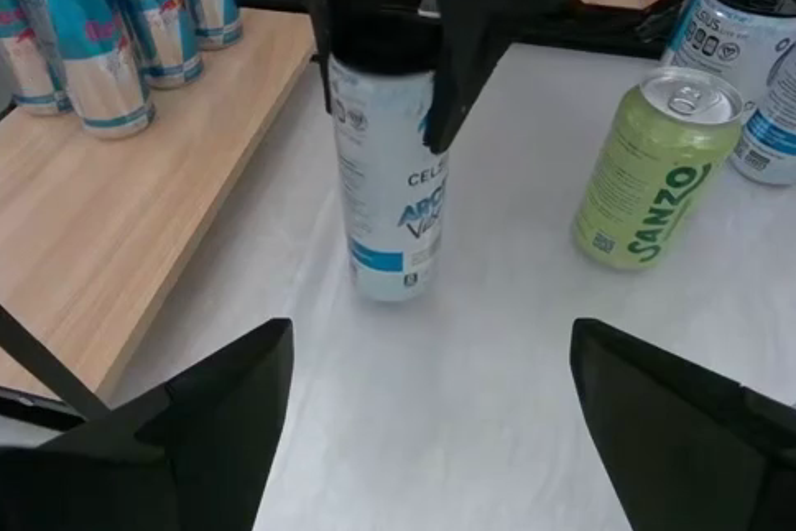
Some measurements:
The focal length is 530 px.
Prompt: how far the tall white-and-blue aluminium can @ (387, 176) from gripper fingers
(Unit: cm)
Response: I estimate 15.6 centimeters.

